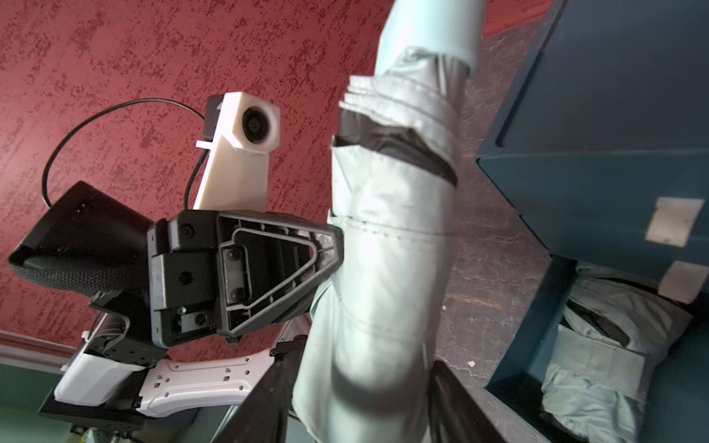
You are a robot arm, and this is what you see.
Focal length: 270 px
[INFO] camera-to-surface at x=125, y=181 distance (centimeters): 51.3
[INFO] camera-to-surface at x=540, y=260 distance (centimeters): 34.1
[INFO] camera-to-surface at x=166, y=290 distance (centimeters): 14.0
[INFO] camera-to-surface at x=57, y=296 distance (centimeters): 49.8
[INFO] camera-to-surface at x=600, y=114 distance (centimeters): 14.4
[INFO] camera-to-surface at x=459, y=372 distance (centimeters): 34.9
